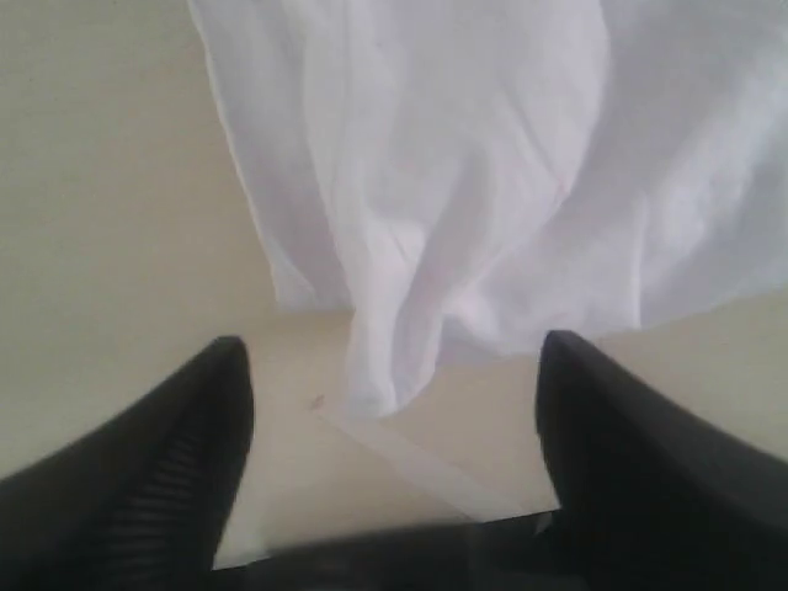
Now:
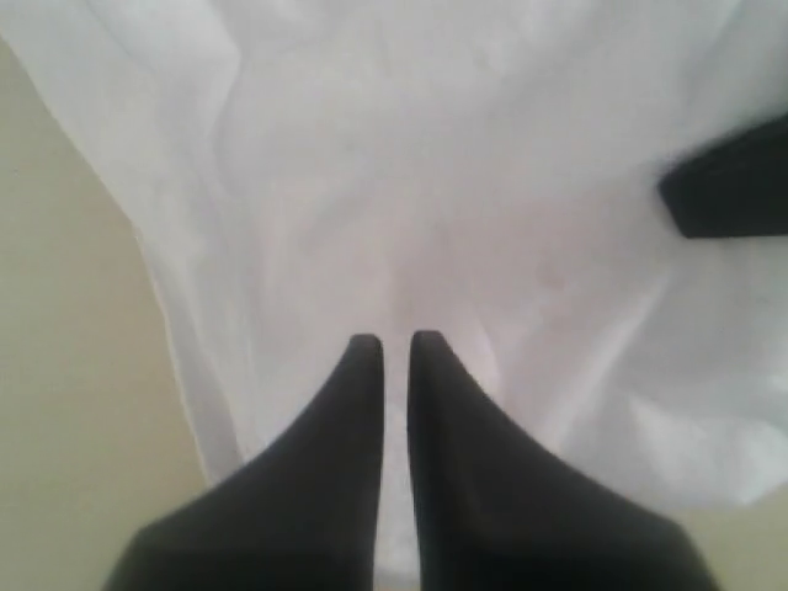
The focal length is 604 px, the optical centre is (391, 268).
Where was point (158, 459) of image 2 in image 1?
[112, 179]
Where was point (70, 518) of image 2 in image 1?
[20, 238]
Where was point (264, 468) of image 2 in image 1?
on the gripper
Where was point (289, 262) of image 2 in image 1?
out of view
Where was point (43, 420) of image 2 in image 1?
out of view
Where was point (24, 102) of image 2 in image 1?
out of view
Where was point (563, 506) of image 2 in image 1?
on the gripper
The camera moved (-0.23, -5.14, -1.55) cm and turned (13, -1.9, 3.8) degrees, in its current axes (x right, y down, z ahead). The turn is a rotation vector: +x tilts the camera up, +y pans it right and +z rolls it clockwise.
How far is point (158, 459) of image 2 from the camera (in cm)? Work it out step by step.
Match in image 1: (112, 179)
Lens distortion: small
Corrected for the turn = (112, 179) rotated by (-13, 1.9, -3.8) degrees = (136, 335)
Disparity in y = 335 − 459 = -124 px
Pixels from centre = 335 − 268 = 67 px
Depth = (focal length × move down − pixels from centre × move ahead) / disparity = (604 × (-5.14) − 67 × (-1.55)) / (-124) = (-3104.56 − (-103.85)) / (-124) = -3000.71 / (-124) = 24.2 cm
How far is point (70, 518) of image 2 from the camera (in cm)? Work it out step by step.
Match in image 1: (20, 238)
Lens distortion: small
Corrected for the turn = (20, 238) rotated by (-13, 1.9, -3.8) degrees = (44, 400)
Disparity in y = 400 − 518 = -118 px
Pixels from centre = 400 − 268 = 132 px
Depth = (focal length × move down − pixels from centre × move ahead) / disparity = (604 × (-5.14) − 132 × (-1.55)) / (-118) = (-3104.56 − (-204.6)) / (-118) = -2899.96 / (-118) = 24.6 cm
